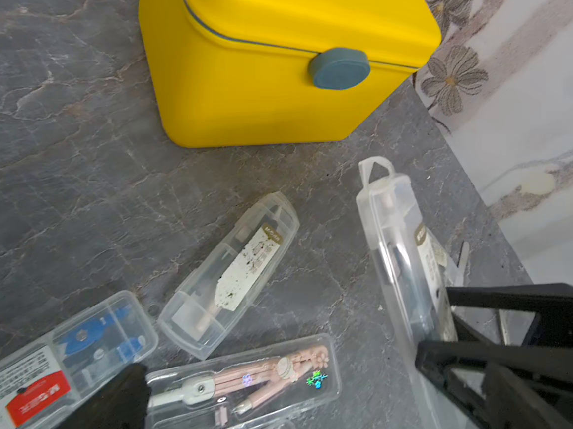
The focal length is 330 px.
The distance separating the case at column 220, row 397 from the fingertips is 0.16 meters.
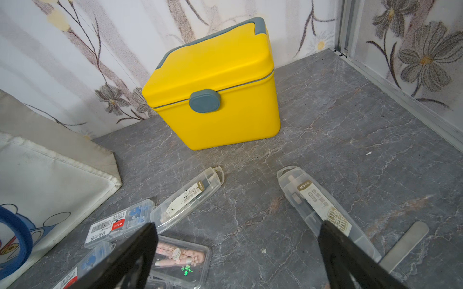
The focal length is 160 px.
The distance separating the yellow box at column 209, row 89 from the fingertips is 0.18 meters.
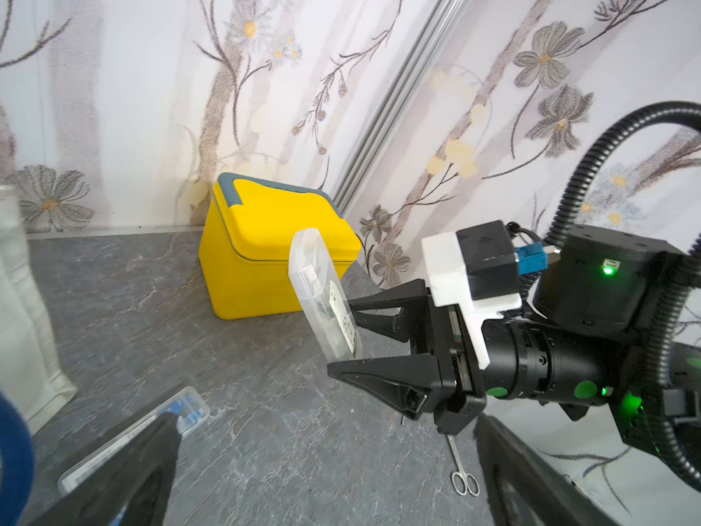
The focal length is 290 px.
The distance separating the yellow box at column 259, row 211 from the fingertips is 0.33 meters.
